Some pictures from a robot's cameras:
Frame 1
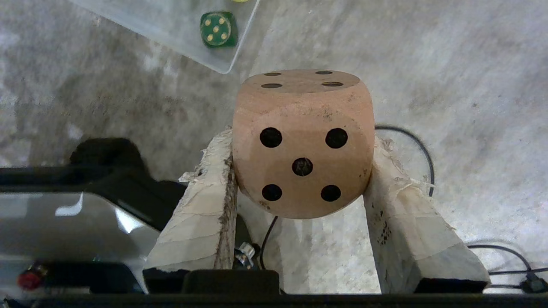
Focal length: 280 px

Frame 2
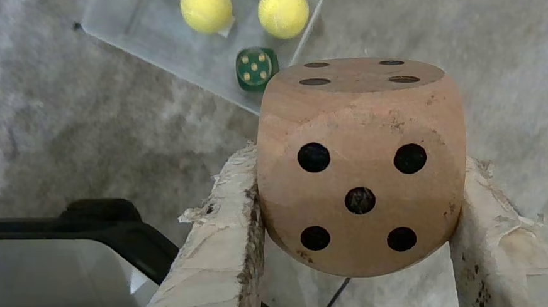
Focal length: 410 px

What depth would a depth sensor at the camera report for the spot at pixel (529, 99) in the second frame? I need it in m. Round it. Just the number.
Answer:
0.53
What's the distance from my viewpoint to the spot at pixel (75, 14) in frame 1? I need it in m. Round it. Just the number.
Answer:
0.47
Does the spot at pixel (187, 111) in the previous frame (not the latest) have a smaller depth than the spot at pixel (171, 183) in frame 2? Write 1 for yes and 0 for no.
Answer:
1
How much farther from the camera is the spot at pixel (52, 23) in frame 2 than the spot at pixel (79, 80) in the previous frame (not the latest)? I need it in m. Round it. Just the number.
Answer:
0.13
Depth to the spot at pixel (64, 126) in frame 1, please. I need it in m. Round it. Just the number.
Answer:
0.54
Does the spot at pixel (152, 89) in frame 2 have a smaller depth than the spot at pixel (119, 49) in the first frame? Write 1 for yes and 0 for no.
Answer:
0
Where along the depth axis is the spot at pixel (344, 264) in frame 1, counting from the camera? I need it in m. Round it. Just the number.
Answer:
0.62
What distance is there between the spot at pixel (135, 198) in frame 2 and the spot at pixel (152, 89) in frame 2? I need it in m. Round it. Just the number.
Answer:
0.16
